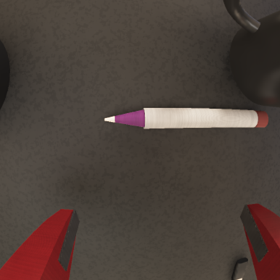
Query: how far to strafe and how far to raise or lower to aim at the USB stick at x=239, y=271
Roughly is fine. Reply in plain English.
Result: I'd say 0.09 meters right and 0.11 meters down.
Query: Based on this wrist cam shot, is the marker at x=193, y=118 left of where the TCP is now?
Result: no
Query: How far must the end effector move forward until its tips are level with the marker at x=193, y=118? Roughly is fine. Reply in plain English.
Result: Around 0.04 meters forward.
